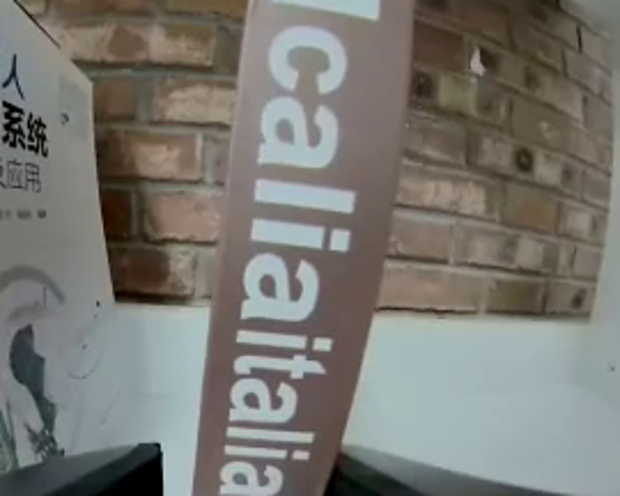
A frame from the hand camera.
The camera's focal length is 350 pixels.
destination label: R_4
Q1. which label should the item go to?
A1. R_4

Q2. Is the surface at (159, 226) farther from the camera than the surface at (533, 148)?
A2. no

Q3. From this vantage point, how far off is the surface at (184, 382)?
A3. Approximately 26.8 centimeters.

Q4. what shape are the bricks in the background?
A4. rectangular

Q5. In this picture, how far from the camera is the spot at (543, 416)?
A5. I'd estimate 34.7 centimeters.

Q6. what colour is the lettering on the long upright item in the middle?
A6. the lettering is white.

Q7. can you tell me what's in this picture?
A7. a long brownish item with big printed lettering stands upright on a white surface, with a white item with chinese characters on the left and a brick pattern behind.

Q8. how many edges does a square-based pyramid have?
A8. eight edges

